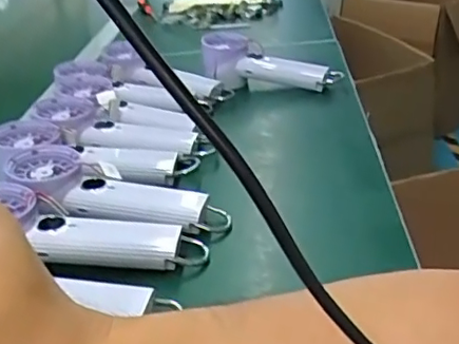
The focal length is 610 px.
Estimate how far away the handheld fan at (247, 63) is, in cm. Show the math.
Edges: (203, 35), (333, 83)
Actual size ≈ 18.4 cm
Size in pixels = √((333 − 203)² + (83 − 35)²) = 139 px
Depth = focal length × actual size ÷ size in pixels = 610 × 18.4 ÷ 139 = 80.7 cm
